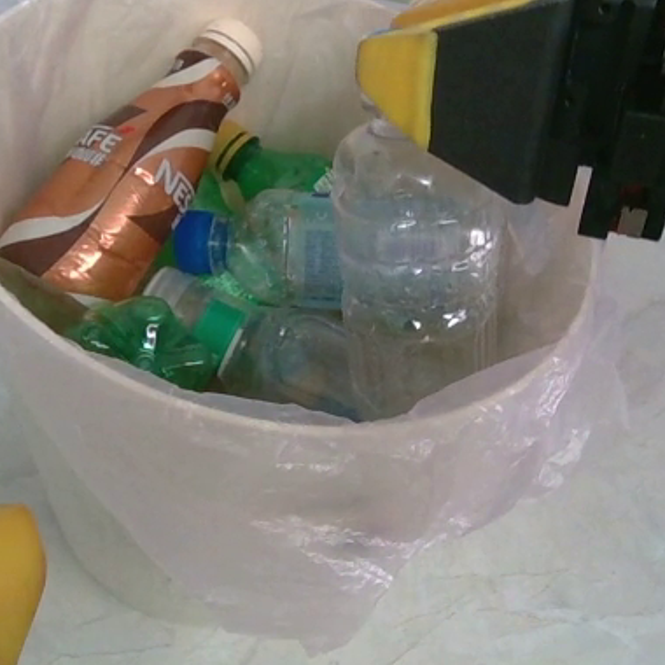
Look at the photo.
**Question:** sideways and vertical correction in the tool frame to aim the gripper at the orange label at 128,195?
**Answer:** Go 11.0 centimeters left and 2.5 centimeters down.

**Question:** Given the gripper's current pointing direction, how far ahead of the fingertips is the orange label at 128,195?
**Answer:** Around 22.0 centimeters forward.

